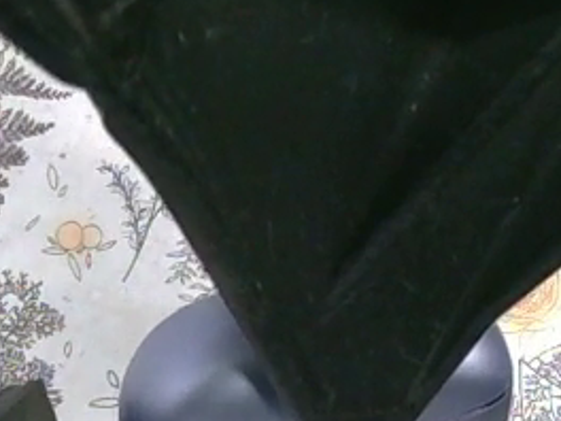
Q: The spot at pixel 26,228 vs the spot at pixel 234,339: is the first one nearer the camera?
A: no
Q: How far away does the spot at pixel 547,73 sit from the point where this was shot? Give it in cm.
A: 8.5
Q: What depth does the camera see the spot at pixel 451,339 at? Give it in cm.
A: 11.2
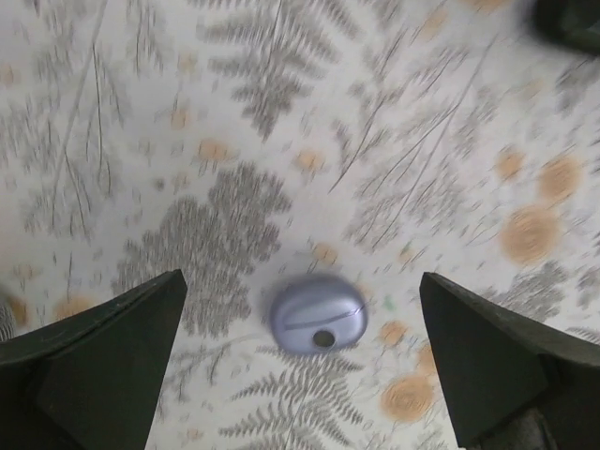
Q: The spot at pixel 547,350 vs the spot at pixel 252,267: is the first one nearer the camera?
A: yes
Q: How far away does the spot at pixel 497,36 sit from the point where this was shot? Give it in cm.
A: 24.2
Q: What depth does the camera see the spot at pixel 497,412 at? Give it in cm.
A: 8.8
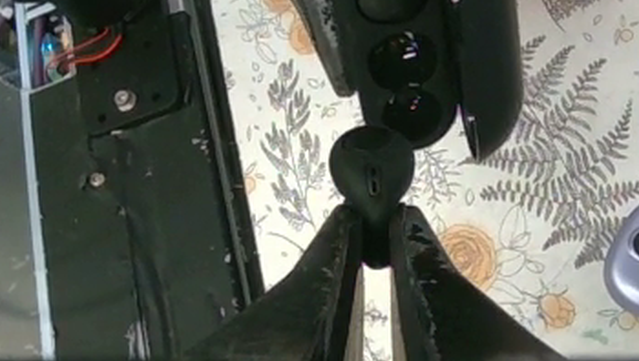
Q: The spot at pixel 283,117 vs the spot at pixel 39,61: is the first one nearer the camera?
A: yes
Q: How far away does the spot at pixel 554,57 sit from the point where this was shot? Give it in cm.
A: 44.6
Q: What depth does the camera see the spot at pixel 638,318 at? Give it in cm.
A: 39.5
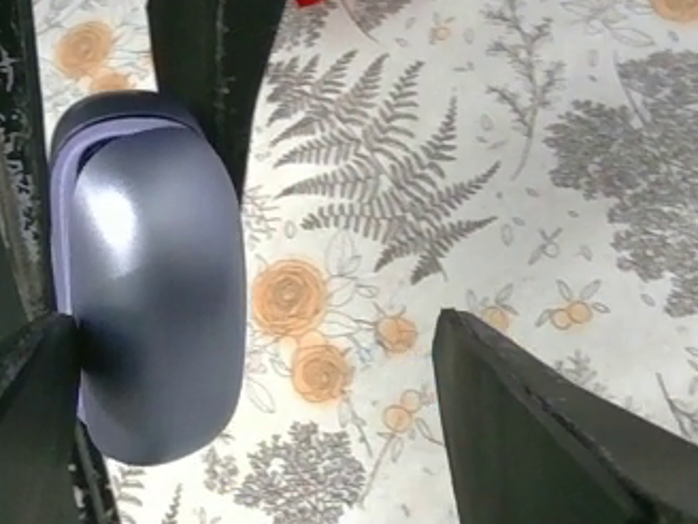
Q: The spot at pixel 209,90 vs the spot at pixel 305,101: is the first one nearer the camera?
A: yes
Q: How far away does the spot at pixel 533,371 sit from the point where this was shot? Give it in cm.
A: 11.6
Q: What depth does the camera see the spot at pixel 5,305 at? Give it in cm.
A: 48.6
